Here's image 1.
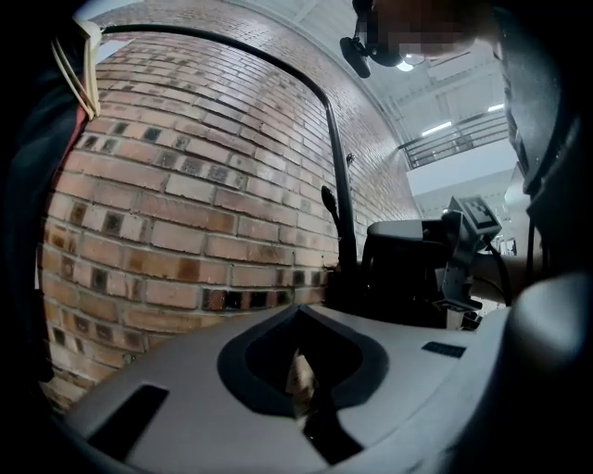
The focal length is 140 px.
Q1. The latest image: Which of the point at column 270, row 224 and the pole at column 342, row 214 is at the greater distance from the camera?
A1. The point at column 270, row 224 lies farther out.

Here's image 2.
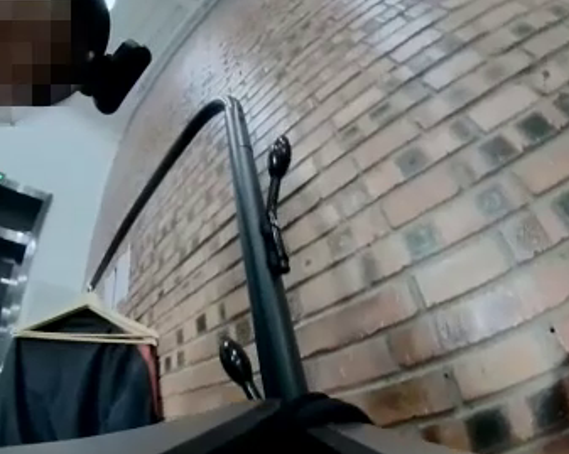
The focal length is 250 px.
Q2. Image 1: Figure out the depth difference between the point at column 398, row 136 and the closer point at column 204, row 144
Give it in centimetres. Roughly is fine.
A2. About 291 cm.

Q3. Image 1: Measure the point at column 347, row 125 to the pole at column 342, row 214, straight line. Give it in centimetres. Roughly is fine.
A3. They're about 111 cm apart.

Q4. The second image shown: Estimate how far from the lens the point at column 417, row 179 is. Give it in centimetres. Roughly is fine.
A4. Somewhere near 36 cm.

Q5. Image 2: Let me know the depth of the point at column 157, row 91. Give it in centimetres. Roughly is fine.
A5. Close to 256 cm.

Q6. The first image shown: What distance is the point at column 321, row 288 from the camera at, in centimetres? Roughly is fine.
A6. 48 cm or so.

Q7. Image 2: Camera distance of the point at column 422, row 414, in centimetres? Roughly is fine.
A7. Roughly 24 cm.

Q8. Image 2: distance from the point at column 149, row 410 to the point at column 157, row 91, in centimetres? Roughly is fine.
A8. It's about 301 cm.

